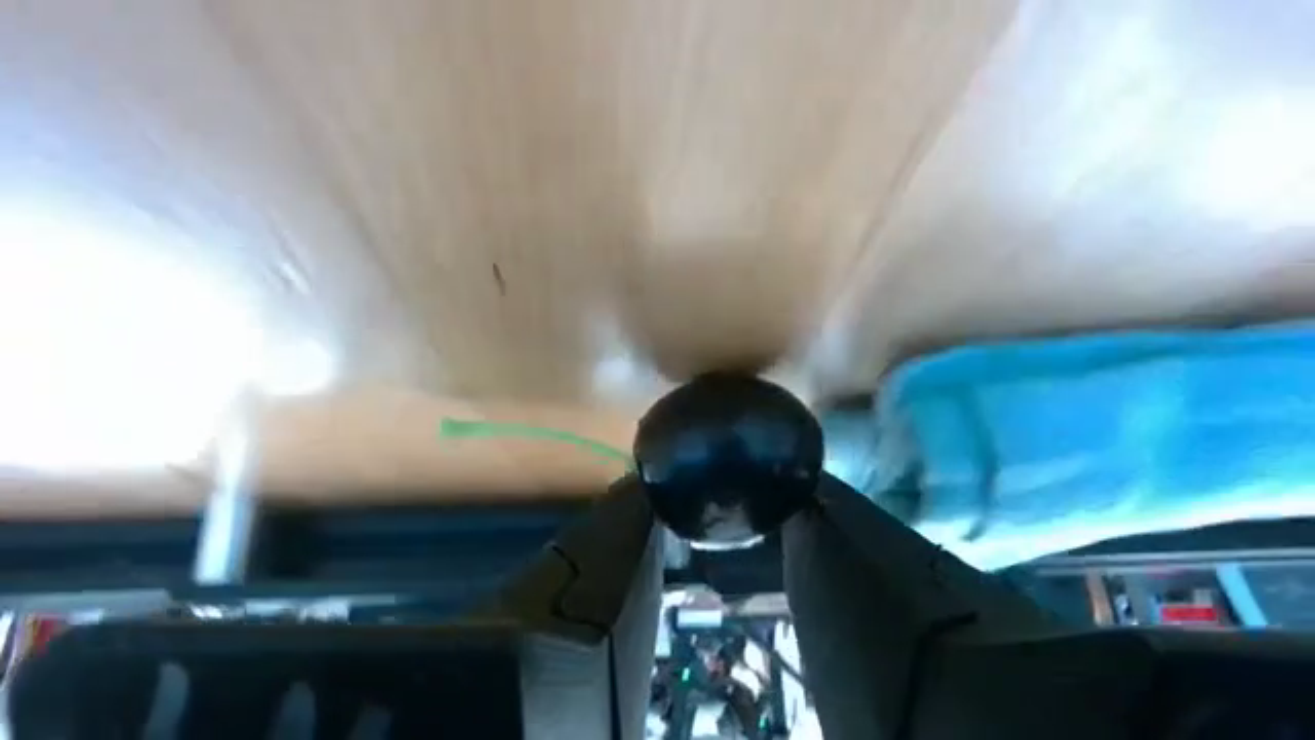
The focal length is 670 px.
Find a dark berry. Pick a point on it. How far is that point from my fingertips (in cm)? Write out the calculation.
Where the fingertips would meet: pixel (724, 491), depth ~ 11.0 cm
Dark berry: pixel (730, 451), depth ~ 9.0 cm
Forward = object depth - fingertip depth = 9.0 - 11.0 = -2.0 cm
Right of the fingertips ~ -0.1 cm
Down from the fingertips ~ -0.9 cm
Total distance = sqrt(forward**2 + right**2 + down**2) = sqrt((-2.0)**2 + (-0.1)**2 + (-0.9)**2) = 2.2 cm
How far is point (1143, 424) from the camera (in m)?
0.096
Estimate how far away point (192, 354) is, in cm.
8.9
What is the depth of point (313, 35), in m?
0.047
